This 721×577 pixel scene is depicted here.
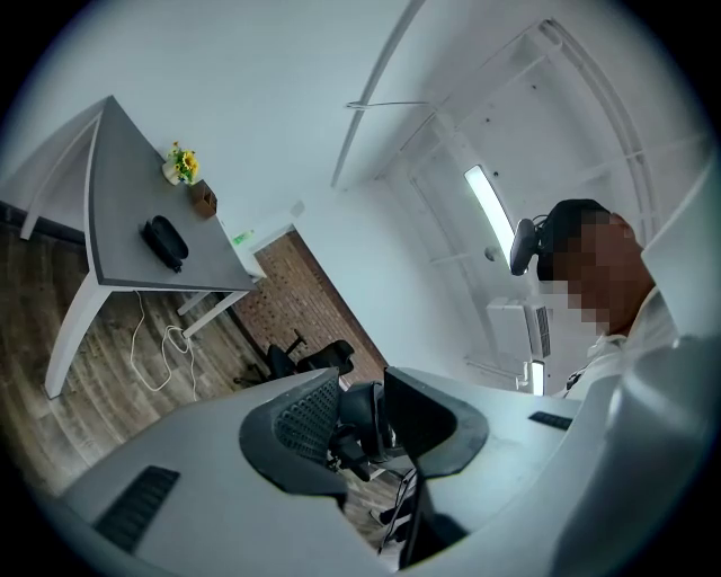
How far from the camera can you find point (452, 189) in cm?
189.6

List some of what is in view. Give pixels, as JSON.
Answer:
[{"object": "black glasses case", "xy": [165, 242]}, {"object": "white cable", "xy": [163, 349]}]

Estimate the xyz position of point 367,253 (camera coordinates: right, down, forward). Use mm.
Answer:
(143, -485, 2407)

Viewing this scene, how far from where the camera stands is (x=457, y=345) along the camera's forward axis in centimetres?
292.4

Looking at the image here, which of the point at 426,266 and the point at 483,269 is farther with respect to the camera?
the point at 426,266

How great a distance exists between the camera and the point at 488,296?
7.551 ft

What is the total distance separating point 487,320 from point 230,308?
3989mm

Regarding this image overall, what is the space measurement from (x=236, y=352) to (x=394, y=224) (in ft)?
9.088

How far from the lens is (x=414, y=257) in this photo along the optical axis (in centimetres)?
264.7

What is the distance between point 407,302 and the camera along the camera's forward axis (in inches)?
101.55

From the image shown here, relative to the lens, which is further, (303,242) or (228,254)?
(303,242)

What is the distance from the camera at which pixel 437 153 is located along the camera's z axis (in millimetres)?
1729

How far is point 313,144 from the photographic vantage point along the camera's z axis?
119.2 cm

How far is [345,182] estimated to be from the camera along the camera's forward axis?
209.5 cm

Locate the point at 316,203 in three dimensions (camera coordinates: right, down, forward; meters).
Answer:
(-0.577, -1.154, 2.186)

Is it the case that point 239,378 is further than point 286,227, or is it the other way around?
point 286,227

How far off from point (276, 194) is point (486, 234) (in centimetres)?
254.7

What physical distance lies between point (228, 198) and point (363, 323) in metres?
2.102
